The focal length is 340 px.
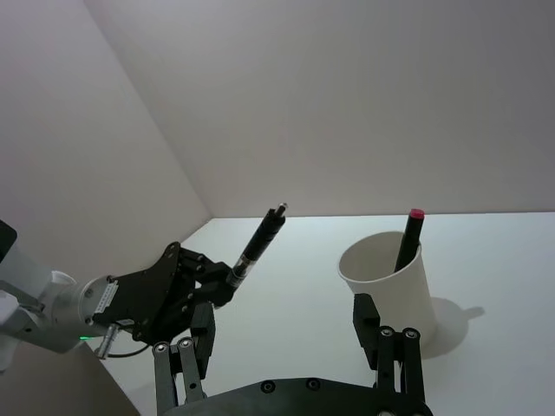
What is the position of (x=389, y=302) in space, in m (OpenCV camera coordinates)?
(0.116, 0.095, 0.343)

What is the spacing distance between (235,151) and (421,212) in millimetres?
560

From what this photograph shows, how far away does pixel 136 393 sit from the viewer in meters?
0.56

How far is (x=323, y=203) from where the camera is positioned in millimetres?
729

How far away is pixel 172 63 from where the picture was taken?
79.0 cm

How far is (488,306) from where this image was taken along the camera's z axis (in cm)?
39.1

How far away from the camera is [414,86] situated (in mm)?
475

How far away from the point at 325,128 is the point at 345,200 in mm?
155

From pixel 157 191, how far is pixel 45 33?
1.495 feet

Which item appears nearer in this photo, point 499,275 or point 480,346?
point 480,346

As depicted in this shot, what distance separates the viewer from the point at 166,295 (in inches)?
12.69

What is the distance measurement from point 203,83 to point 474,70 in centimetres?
53.9

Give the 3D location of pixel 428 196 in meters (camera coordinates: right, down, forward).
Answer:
(0.254, -0.020, 0.559)

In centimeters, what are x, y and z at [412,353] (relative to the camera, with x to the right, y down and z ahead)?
(6.1, 6.4, 15.0)

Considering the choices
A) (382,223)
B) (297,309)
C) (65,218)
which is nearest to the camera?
(297,309)

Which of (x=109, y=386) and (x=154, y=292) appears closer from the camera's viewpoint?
(x=154, y=292)

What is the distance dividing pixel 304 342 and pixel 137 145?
2.423 feet

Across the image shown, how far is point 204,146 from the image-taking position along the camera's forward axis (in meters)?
0.90

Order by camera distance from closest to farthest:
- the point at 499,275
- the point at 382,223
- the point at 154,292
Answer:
the point at 154,292 < the point at 499,275 < the point at 382,223

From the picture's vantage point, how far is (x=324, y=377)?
1.356 ft

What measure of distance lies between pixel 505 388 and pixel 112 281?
40.1 centimetres

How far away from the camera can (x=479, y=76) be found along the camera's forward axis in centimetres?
41.8

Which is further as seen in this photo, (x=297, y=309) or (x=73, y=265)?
(x=73, y=265)
